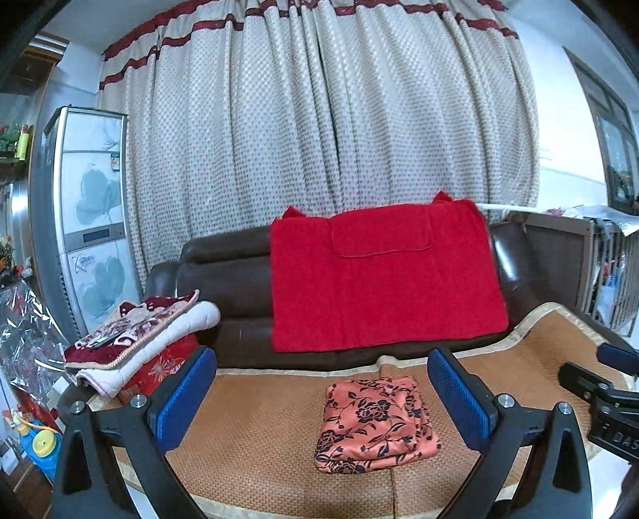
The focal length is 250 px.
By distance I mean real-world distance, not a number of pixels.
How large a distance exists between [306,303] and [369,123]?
0.89 meters

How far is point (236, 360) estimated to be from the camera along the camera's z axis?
838mm

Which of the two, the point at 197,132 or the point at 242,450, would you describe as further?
the point at 197,132

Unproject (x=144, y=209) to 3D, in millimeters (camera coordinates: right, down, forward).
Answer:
(-1010, -306, 1169)

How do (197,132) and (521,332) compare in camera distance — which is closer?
(521,332)

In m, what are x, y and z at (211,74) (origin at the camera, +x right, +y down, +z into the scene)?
(-0.585, -1.022, 0.987)

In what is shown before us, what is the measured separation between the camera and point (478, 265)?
814 millimetres

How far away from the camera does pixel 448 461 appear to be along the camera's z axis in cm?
32.1

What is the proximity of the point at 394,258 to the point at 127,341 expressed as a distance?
888mm

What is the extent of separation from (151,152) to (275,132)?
0.73m

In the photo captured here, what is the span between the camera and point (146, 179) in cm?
111.7

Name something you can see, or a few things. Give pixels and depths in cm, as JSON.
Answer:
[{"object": "woven mat", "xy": [256, 435], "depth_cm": 47.5}, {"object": "dark brown sofa", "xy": [224, 281], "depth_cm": 96.1}]

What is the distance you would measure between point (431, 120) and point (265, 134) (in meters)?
0.82

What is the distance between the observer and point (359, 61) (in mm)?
980

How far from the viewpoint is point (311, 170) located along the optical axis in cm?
111.1

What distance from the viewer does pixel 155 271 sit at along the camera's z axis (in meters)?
1.14

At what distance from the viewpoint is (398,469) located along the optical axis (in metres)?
0.34

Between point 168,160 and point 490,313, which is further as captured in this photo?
point 168,160
